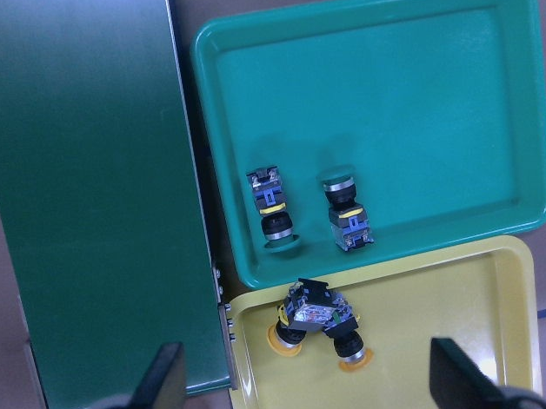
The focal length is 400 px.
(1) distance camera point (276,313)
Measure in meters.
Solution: 0.418 meters
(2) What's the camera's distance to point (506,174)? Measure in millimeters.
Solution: 426 millimeters
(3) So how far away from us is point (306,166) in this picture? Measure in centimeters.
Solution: 40.1 centimeters
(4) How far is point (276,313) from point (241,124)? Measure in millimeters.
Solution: 195 millimeters
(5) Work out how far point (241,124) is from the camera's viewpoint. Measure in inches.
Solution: 15.3 inches
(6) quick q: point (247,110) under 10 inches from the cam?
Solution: no
